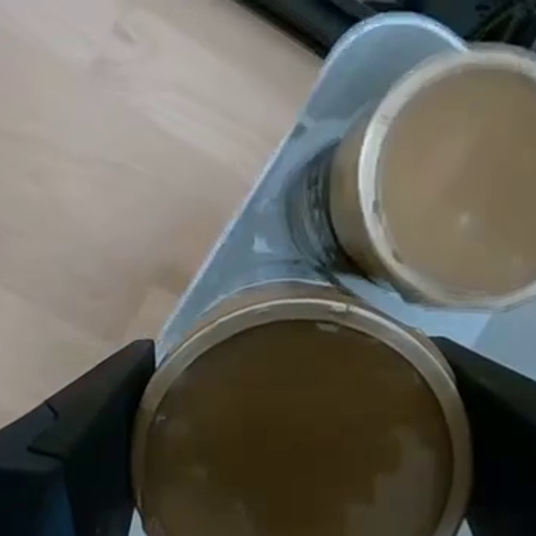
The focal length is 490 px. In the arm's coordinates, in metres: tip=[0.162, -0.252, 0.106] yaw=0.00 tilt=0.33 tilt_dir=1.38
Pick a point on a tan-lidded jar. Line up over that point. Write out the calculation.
Tan-lidded jar: at (299, 419)
Going straight down, the gripper lands at: (292, 361)
Gap right in the image ~ -0.004 m
Gap up in the image ~ -0.002 m
Image right, in the arm's axes = (cos(yaw), sin(yaw)) = (cos(0.00), sin(0.00)) = (1.000, 0.000)
Image up, in the arm's axes = (-sin(yaw), cos(yaw)) = (0.000, 1.000)
Move = gap right * image right + gap up * image up = -0.004 * (1.000, 0.000) + (-0.002) * (0.000, 1.000) = (-0.004, -0.002) m
Target = tip + move = (0.162, -0.252) + (-0.004, -0.002) = (0.158, -0.254) m
Distance to move = sqrt((-0.004)**2 + (-0.002)**2) = 0.004 m
Already lined up (within 0.02 m)? 0.004 < 0.02, so yes
